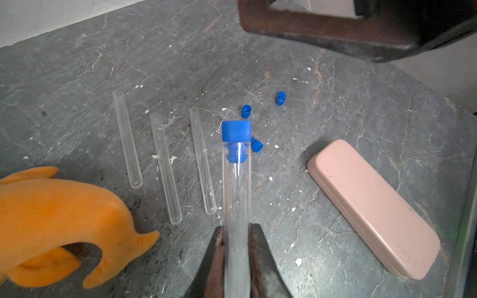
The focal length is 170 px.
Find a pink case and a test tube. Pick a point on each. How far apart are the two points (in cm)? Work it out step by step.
Pink case: at (401, 239), depth ≈ 19.7 cm
Test tube: at (135, 175), depth ≈ 21.5 cm
Gap across the image ≈ 33.3 cm
Depth gap = 21.5 − 19.7 = 1.8 cm
Distance = √(gap across the image² + depth gap²) = √(33.3² + 1.8²) = 33.3 cm
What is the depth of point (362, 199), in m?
0.213
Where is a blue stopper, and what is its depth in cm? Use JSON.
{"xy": [246, 109], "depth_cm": 27.2}
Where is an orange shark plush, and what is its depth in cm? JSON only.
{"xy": [53, 212], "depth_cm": 15.0}
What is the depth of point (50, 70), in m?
0.279
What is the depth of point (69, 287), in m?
0.170
